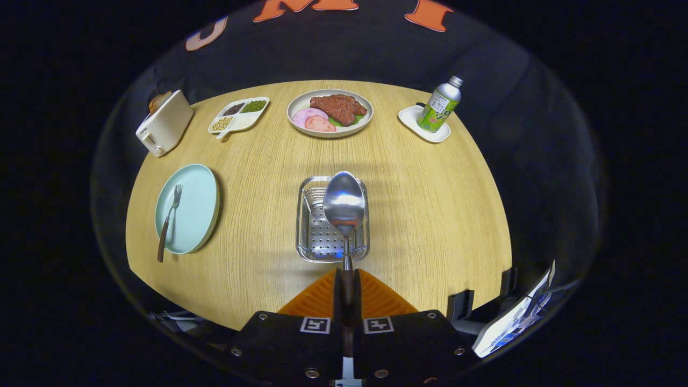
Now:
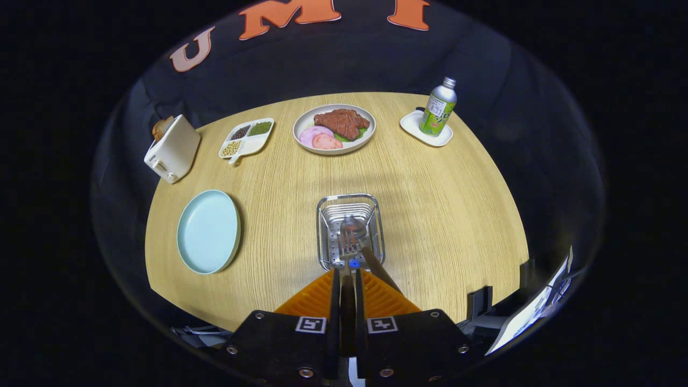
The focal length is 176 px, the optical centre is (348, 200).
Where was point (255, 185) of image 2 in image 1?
[240, 163]
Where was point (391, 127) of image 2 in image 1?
[388, 117]
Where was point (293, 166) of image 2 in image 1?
[282, 145]
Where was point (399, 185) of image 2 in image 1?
[390, 175]
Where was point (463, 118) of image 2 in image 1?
[462, 120]
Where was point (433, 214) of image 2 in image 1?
[421, 209]
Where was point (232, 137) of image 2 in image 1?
[224, 113]
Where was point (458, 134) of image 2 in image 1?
[456, 134]
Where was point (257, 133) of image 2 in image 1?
[250, 110]
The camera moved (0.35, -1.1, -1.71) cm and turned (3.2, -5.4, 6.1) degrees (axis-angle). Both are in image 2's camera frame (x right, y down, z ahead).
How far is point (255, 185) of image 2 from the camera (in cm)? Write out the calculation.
In image 1: (240, 163)
Lens distortion: too large to triangulate
Depth ~ 36.1 cm
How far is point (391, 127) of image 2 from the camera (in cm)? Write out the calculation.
In image 1: (388, 117)
Lens distortion: too large to triangulate
Depth ~ 43.4 cm
